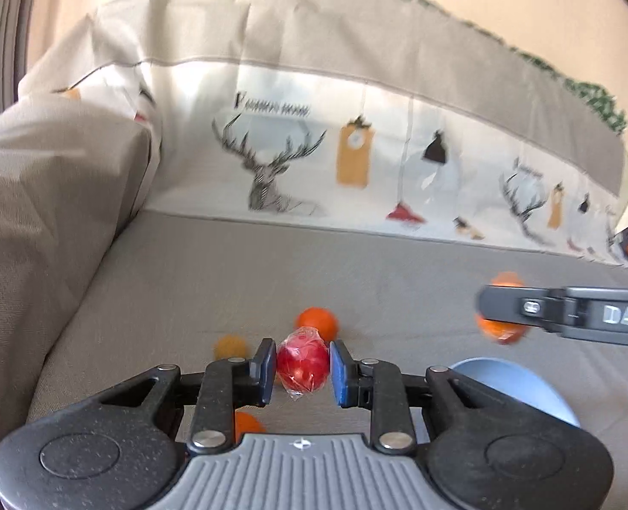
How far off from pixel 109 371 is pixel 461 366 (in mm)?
296

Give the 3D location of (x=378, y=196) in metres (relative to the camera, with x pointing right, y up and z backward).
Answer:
(0.116, 0.107, -0.565)

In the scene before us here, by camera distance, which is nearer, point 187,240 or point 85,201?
point 85,201

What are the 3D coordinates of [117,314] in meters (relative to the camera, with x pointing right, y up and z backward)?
(-0.173, -0.051, -0.240)

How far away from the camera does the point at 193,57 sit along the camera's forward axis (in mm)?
418

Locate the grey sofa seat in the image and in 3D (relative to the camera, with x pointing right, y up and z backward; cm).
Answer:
(228, 283), at (-8.9, -3.0, -32.5)

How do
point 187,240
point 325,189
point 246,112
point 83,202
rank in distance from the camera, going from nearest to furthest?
point 83,202, point 187,240, point 246,112, point 325,189

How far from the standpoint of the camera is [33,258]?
5.96 inches

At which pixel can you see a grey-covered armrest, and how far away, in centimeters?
(35, 220), 15.6 centimeters

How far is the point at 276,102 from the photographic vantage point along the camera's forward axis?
0.489m

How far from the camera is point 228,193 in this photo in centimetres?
48.7

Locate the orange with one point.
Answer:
(501,327)

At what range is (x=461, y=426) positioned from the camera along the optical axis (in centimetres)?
6.1

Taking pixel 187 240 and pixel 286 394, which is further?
pixel 187 240

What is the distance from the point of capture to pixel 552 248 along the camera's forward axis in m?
0.625

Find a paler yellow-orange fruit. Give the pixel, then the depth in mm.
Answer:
(230, 346), 239 mm

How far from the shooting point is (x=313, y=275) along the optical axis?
371 millimetres

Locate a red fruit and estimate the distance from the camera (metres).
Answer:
(303, 362), 0.133 metres

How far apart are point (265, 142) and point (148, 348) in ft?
1.285

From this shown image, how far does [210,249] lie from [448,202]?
0.472 m

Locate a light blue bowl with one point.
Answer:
(510, 386)

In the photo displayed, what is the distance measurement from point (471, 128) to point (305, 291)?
1.658ft

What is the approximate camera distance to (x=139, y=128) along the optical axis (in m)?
0.303
